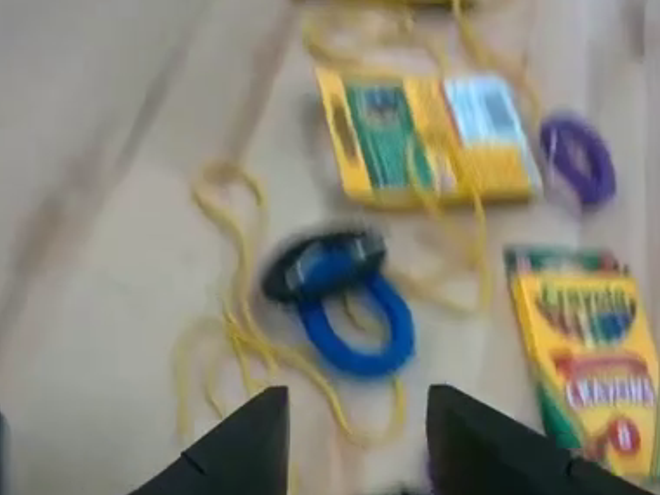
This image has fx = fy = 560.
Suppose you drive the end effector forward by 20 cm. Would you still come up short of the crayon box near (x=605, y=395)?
nope

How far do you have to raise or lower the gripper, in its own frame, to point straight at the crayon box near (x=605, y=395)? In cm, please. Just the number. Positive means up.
-6.7

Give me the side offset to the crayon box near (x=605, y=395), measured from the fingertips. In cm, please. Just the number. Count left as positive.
-12.2

